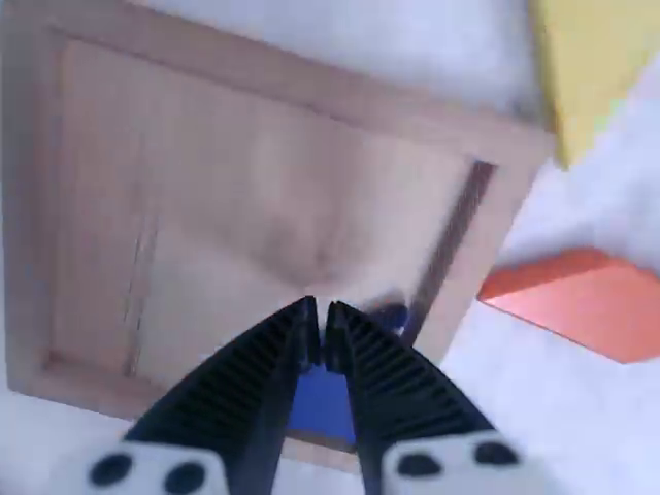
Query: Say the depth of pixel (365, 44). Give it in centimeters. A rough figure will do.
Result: That's 10 cm.
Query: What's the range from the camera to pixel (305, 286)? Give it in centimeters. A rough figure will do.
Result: Maybe 13 cm.
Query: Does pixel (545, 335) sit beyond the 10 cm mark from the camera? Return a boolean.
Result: True
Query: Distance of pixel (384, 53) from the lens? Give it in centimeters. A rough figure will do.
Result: Pixel (384, 53) sits about 10 cm away.
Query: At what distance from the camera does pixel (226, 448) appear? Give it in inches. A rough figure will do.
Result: I'd say 3 in.
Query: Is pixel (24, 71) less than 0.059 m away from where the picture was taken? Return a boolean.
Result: False
